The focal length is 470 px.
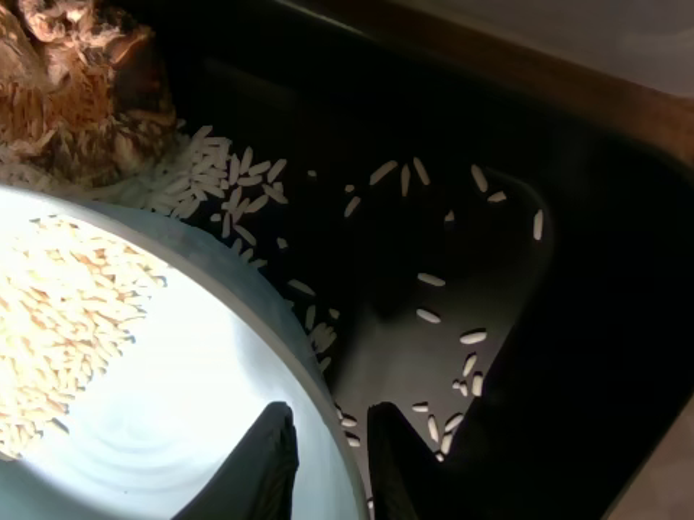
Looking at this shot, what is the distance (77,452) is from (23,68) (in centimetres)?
10.2

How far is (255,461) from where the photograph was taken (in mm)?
68

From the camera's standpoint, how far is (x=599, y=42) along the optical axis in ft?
0.316

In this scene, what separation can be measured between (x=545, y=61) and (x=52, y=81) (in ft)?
0.321

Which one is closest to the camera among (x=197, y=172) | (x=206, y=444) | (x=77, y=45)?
(x=77, y=45)

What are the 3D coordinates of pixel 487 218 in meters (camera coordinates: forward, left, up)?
(0.106, -0.032, 0.009)

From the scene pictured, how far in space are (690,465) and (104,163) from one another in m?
0.155

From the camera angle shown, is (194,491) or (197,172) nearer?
(197,172)

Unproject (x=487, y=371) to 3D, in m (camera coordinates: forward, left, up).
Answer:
(0.116, -0.035, -0.028)

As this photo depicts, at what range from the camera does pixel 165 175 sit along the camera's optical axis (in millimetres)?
104

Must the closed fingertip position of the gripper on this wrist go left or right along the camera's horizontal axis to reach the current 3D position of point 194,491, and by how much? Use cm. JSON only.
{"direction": "left", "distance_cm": 3.9}

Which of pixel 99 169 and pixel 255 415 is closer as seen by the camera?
pixel 99 169

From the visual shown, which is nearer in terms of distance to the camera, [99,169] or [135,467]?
[99,169]

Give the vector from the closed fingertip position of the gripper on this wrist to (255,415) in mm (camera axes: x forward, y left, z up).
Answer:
(28, 20, -7)

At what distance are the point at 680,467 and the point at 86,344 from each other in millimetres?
156

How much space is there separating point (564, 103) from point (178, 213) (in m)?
0.088

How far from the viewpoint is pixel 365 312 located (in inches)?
4.46

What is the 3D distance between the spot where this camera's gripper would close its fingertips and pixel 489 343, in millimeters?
45

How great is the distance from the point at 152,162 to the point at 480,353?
8.8 cm

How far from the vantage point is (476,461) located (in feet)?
0.386

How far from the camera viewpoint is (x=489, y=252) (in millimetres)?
108

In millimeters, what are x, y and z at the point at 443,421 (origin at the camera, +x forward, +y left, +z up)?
(121, -25, -41)

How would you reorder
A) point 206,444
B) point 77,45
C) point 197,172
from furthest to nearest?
point 206,444 → point 197,172 → point 77,45

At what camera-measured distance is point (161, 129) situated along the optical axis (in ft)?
0.291

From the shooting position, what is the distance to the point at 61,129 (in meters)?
0.086

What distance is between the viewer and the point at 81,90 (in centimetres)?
8.5

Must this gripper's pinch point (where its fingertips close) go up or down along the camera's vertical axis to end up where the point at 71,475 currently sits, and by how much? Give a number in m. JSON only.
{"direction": "down", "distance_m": 0.028}
